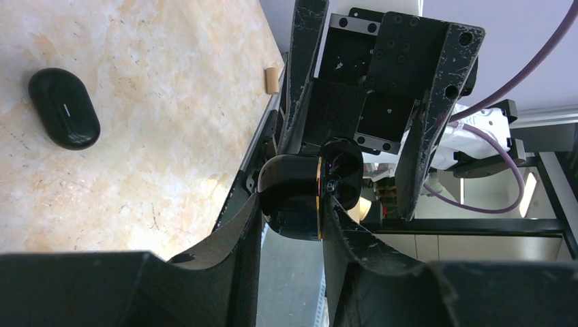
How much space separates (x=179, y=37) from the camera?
0.385 meters

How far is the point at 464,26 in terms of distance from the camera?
17.3 cm

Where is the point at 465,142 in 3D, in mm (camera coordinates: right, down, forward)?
(237, -29, 405)

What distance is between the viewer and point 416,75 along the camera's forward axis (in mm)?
198

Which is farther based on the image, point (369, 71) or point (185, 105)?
point (185, 105)

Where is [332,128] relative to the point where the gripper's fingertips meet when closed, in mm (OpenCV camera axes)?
(29, -46, 72)

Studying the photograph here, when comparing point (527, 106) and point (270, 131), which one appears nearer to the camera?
point (270, 131)

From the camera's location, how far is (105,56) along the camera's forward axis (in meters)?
0.289

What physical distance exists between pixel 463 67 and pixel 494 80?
2.166 feet

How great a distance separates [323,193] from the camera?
13.5 centimetres

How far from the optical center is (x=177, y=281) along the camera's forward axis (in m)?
0.039

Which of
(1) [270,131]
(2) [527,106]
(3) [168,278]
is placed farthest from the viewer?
(2) [527,106]

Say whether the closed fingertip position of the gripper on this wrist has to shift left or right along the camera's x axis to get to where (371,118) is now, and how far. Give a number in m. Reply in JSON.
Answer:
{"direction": "right", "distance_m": 0.059}

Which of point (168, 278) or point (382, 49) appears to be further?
point (382, 49)

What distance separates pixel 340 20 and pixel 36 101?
0.237 meters

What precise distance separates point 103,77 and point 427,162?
0.301 m

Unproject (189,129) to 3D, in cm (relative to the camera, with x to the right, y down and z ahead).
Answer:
(-13.9, -4.5, 39.2)

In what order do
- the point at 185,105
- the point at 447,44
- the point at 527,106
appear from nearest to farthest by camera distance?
1. the point at 447,44
2. the point at 185,105
3. the point at 527,106

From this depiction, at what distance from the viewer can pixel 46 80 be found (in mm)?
225

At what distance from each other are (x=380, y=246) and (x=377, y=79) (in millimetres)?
150

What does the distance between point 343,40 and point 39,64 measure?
24.5 cm

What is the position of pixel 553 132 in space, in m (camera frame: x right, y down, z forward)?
(0.699, -0.084, 0.785)

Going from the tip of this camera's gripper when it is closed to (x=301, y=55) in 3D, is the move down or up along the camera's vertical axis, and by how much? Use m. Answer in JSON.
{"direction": "up", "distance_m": 0.088}

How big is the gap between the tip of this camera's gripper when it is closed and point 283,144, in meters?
0.036

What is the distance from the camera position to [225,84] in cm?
47.4

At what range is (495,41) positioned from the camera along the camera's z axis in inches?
24.23
